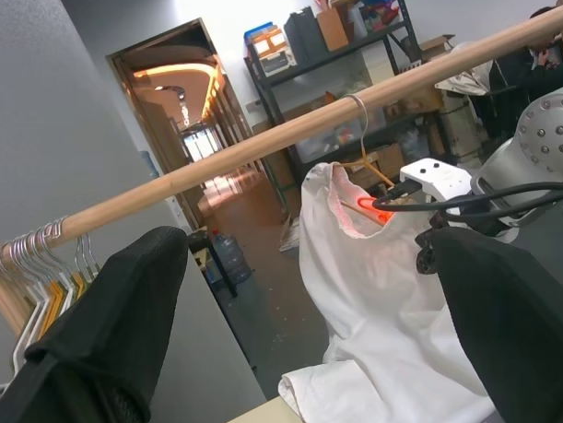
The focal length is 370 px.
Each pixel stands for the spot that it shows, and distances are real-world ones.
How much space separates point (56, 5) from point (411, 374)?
3.882ft

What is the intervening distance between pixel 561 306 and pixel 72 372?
8.4 centimetres

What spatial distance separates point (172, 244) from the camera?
91mm

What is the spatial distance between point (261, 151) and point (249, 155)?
0.60 inches

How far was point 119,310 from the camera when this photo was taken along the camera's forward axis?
0.07m

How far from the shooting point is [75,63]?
94.8 cm

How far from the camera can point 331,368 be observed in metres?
0.46

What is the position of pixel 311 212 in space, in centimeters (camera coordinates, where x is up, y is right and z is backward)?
(-0.1, 3.7, -44.3)

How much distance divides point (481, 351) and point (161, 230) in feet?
0.27

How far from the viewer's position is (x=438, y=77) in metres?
0.41

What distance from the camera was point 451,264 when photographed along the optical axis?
0.09 metres

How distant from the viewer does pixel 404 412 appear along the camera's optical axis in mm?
372

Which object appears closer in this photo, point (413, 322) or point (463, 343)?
point (463, 343)

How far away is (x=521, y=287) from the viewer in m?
0.07

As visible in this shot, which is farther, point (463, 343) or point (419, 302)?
point (419, 302)

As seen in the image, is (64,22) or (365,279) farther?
(64,22)

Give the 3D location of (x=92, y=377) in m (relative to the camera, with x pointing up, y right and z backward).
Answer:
(-0.029, -0.033, -0.062)
